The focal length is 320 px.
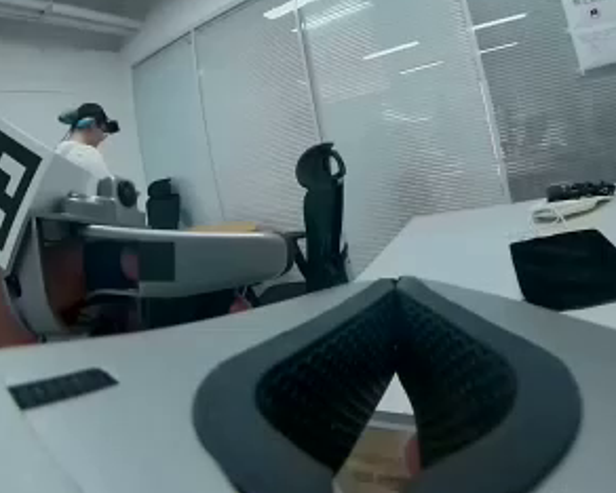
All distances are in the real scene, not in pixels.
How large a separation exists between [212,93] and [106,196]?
2562 mm

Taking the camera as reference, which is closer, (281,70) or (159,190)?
(281,70)

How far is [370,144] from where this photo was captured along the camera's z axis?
1.824 meters

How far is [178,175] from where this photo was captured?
115.53 inches

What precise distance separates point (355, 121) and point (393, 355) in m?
1.890

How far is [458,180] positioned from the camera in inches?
63.63

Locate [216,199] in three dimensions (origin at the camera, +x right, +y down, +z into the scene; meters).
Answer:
(-0.764, -0.363, 2.725)

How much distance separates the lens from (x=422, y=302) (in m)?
0.102

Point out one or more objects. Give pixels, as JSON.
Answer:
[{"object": "glass partition", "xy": [355, 72]}]

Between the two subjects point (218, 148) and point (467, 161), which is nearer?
point (467, 161)

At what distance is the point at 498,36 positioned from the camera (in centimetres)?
118.7

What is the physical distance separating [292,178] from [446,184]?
3.454 ft

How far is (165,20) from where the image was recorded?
2483 mm

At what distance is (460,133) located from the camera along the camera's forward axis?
1510 mm

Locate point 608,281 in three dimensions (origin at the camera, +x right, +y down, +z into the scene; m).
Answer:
(0.532, 0.113, 0.448)

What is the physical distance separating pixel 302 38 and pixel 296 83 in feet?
0.989

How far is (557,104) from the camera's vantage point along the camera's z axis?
117.0 cm

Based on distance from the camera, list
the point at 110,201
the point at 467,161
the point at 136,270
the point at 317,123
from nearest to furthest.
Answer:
1. the point at 136,270
2. the point at 110,201
3. the point at 467,161
4. the point at 317,123
